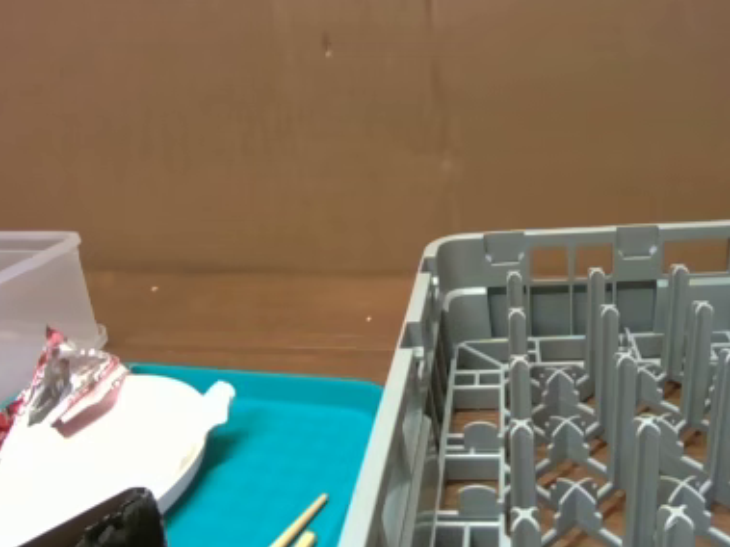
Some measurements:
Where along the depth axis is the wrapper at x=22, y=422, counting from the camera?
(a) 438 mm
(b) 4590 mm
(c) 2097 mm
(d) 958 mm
(a)

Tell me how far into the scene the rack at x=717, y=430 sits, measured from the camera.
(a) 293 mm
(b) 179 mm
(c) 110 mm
(a)

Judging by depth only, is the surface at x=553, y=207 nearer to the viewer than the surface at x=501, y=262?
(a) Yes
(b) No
(b)

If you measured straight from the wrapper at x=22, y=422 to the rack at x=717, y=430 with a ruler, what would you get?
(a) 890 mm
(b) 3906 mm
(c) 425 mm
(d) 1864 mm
(c)

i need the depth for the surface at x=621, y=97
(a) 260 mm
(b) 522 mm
(b)

